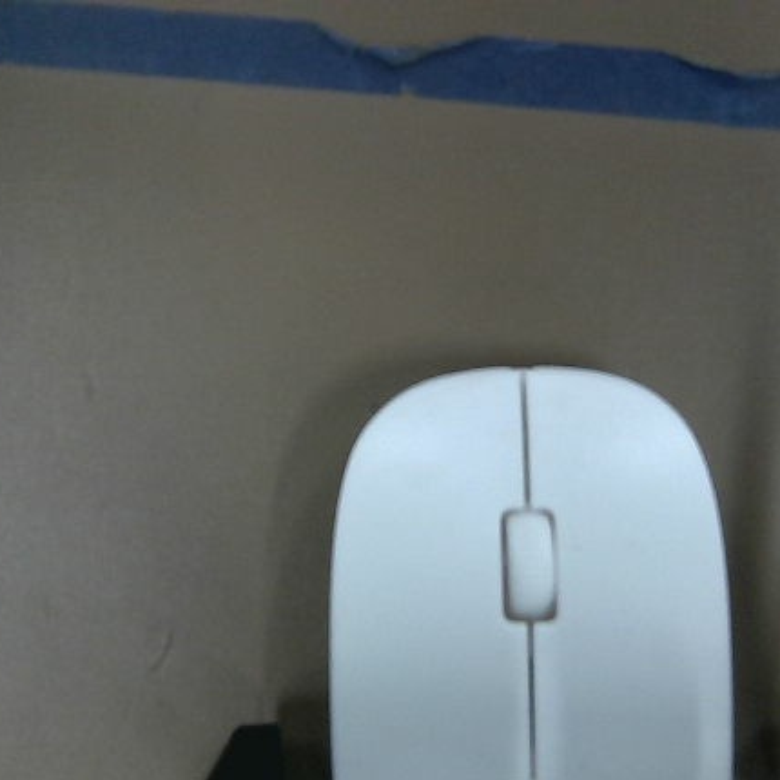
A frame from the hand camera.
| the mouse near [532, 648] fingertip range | 5.3 cm |
